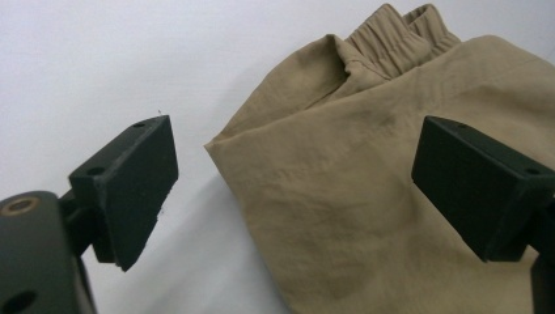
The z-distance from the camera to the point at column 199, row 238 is 13.9 centimetres.
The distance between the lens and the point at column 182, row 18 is 19.5 centimetres.
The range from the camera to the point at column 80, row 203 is 6.4 centimetres.
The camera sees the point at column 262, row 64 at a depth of 19.1 centimetres.
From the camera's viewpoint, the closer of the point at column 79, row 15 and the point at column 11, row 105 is the point at column 11, row 105.
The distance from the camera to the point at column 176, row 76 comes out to 17.5 centimetres.
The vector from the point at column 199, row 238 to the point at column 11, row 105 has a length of 12.5 centimetres.
